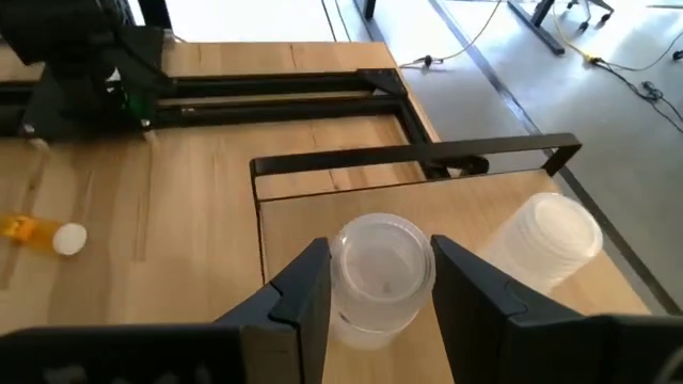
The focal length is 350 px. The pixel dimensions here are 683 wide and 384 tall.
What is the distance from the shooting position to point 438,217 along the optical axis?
208mm

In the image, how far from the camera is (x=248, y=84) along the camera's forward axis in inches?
17.94

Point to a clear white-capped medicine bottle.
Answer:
(381, 280)

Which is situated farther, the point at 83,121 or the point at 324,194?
the point at 83,121

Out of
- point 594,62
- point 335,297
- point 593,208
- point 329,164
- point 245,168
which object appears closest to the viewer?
point 335,297

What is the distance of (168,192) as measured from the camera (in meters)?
0.357

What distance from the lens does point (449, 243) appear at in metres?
0.096

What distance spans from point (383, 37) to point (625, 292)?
231.0 cm

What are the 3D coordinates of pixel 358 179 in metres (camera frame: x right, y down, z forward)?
(0.010, -0.014, 0.409)

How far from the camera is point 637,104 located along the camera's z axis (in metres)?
2.220

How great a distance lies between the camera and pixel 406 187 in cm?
21.8

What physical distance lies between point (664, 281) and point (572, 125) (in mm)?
939

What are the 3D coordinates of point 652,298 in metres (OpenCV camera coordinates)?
(1.203, 0.422, 1.356)

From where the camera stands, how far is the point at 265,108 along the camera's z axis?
439mm

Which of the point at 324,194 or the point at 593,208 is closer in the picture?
the point at 324,194

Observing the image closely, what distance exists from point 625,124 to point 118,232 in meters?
2.598

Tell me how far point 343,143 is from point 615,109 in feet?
7.986

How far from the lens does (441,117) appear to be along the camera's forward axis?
184.0 cm
